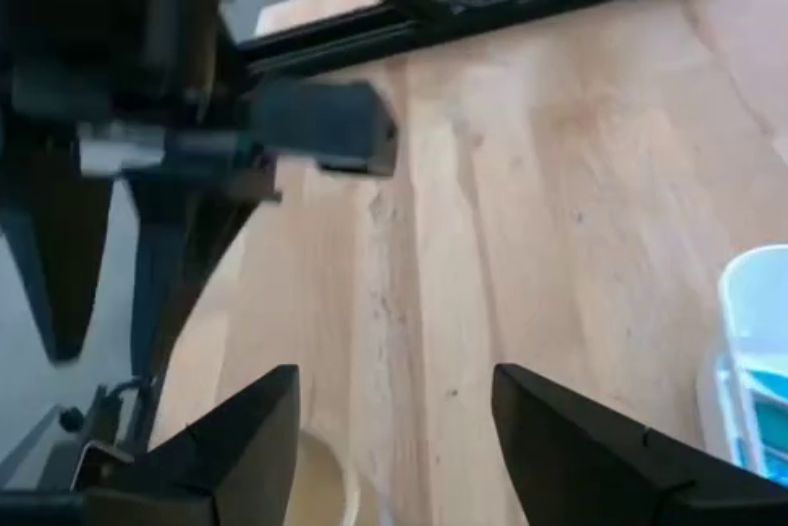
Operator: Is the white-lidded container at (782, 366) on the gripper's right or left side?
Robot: right
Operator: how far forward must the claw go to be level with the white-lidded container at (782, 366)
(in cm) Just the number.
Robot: 13.3
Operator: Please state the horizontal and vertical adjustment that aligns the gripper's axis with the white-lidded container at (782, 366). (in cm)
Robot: right: 20.7, then down: 6.8
